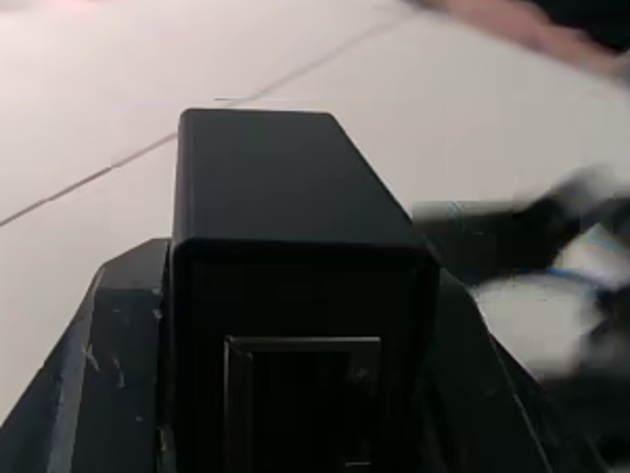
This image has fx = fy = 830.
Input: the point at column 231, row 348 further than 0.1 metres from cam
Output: nope
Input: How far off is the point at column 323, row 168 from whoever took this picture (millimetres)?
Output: 85 millimetres
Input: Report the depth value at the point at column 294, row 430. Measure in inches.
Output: 2.7 inches
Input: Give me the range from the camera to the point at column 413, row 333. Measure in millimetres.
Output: 68 millimetres
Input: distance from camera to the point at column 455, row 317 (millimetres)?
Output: 81 millimetres
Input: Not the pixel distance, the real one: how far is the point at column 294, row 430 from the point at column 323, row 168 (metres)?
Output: 0.028 metres
